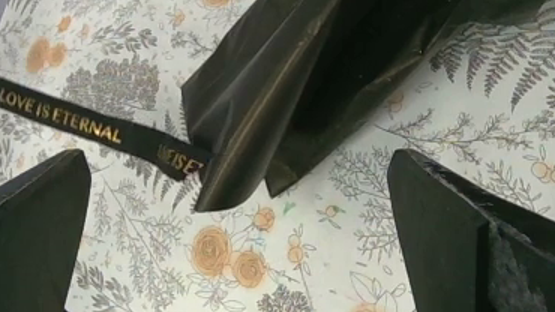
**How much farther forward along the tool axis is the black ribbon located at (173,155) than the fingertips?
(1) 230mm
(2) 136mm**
2

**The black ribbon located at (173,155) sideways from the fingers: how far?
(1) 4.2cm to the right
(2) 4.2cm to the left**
2

